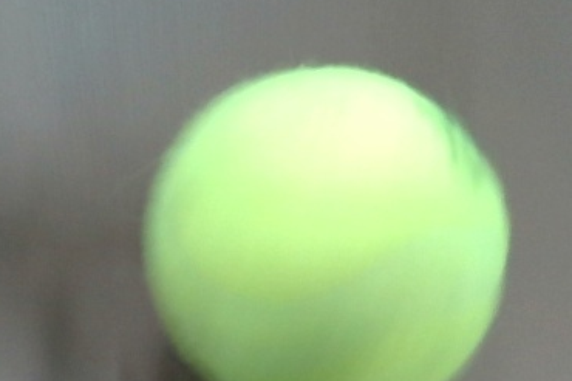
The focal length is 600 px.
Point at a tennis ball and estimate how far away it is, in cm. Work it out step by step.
Location: (326, 228)
Endpoints: (144, 246), (507, 246)
Apparent span = 507 - 144 = 363 px
Physical span ≈ 8.8 cm
Distance = focal length × physical span / apparent span = 600 × 8.8 / 363 = 14.5 cm
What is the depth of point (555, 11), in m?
0.14
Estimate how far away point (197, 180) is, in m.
0.14
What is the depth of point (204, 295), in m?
0.14
